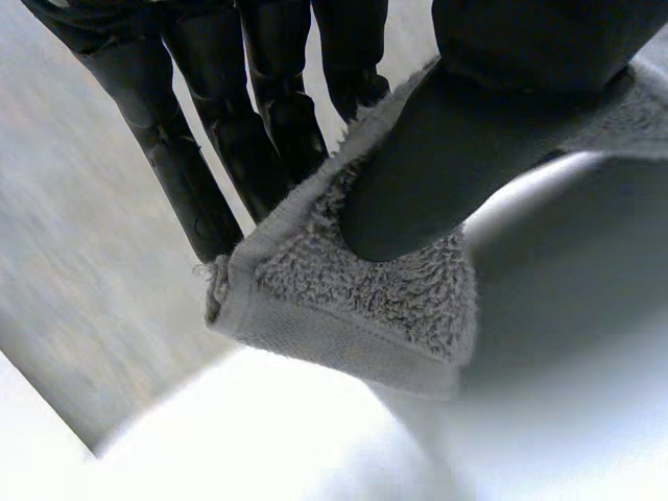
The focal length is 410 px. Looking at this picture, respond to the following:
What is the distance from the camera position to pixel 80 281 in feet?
1.711

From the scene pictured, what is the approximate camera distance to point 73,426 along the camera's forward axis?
53.9 centimetres

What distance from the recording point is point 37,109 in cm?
48.8

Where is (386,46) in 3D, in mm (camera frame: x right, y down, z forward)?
(76, -306, 601)

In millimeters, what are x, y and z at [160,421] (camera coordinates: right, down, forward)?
(-215, 206, 500)

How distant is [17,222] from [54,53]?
20.9 centimetres

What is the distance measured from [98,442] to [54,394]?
87 mm

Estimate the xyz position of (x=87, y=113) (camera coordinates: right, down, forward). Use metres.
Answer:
(-0.307, -0.174, 0.503)

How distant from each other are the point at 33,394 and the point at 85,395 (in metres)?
0.056

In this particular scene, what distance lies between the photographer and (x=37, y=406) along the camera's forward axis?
0.504m

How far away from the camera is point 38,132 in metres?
0.490

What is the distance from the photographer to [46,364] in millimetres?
522

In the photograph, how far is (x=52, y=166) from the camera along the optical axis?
0.499 m

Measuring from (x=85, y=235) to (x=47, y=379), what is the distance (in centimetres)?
19.4

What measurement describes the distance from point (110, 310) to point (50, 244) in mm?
108

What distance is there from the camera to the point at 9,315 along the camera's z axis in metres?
0.504

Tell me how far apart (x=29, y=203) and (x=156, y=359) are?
0.251m

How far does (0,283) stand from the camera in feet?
1.634

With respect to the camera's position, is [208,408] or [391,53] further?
[391,53]

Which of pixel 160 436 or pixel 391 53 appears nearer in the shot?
pixel 160 436
